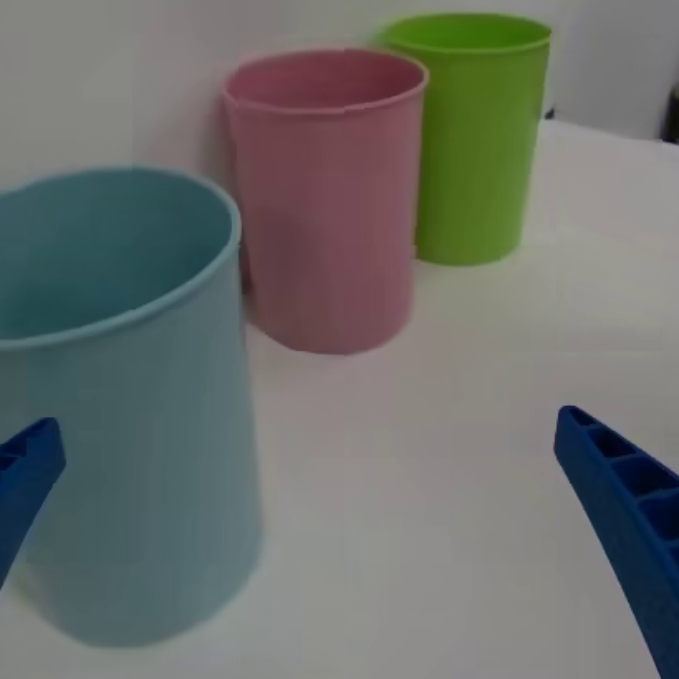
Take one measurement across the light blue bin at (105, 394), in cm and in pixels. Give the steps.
Real size ~ 26.5 cm
Opposite edges: (66, 176), (104, 645)
Size in pixels = sqrt((104 - 66)**2 + (645 - 176)**2) = 471 px
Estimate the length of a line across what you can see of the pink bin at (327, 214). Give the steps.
Real size ~ 26.7 cm
Opposite edges: (306, 349), (328, 50)
Size in pixels = sqrt((328 - 306)**2 + (349 - 50)**2) = 300 px
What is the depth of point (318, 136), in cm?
45.9
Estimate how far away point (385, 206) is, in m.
0.51
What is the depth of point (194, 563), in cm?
34.4
